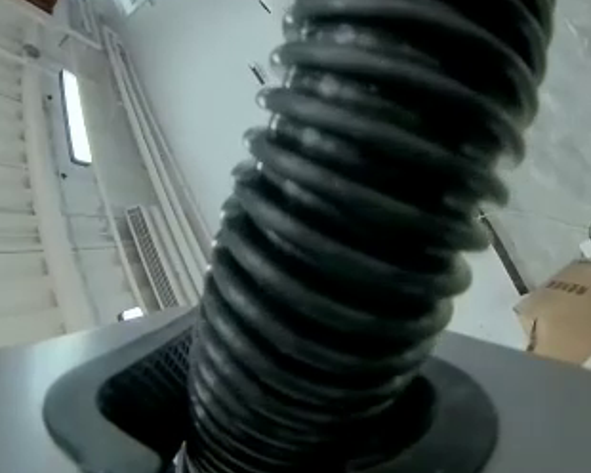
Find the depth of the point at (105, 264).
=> 215.0 cm
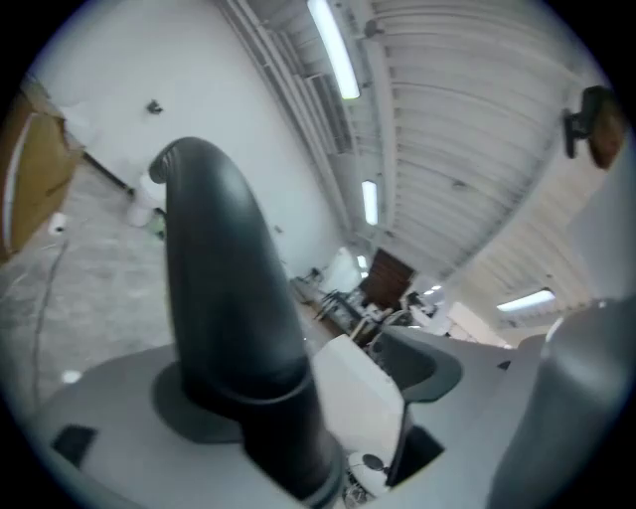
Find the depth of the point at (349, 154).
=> 245.1 cm
